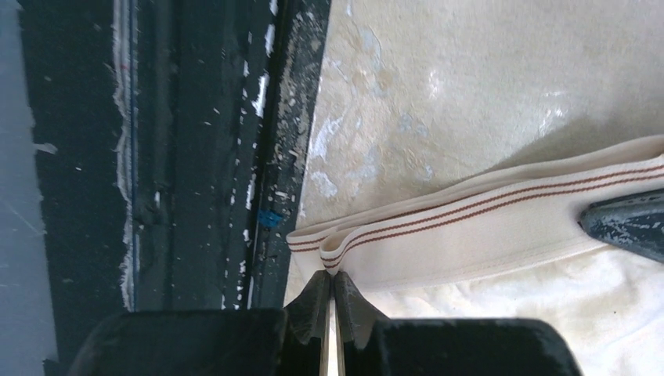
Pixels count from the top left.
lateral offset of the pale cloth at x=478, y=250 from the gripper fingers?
right: 2.5 in
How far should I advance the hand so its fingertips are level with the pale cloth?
0.4 in
